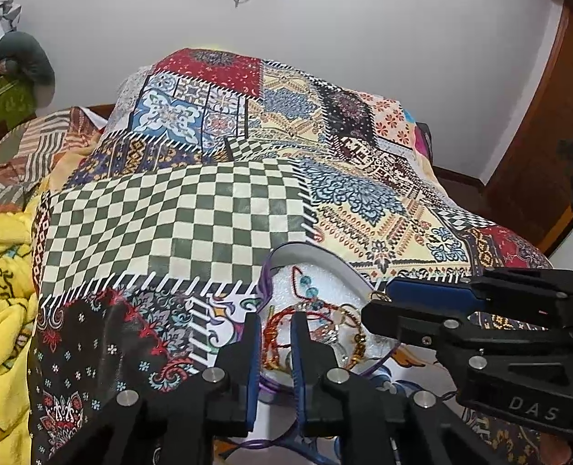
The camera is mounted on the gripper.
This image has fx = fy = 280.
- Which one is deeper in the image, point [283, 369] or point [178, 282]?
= point [178, 282]
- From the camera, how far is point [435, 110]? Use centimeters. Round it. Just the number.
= 147
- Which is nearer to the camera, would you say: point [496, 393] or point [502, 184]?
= point [496, 393]
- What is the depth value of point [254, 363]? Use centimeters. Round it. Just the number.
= 8
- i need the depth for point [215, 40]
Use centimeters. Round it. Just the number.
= 107
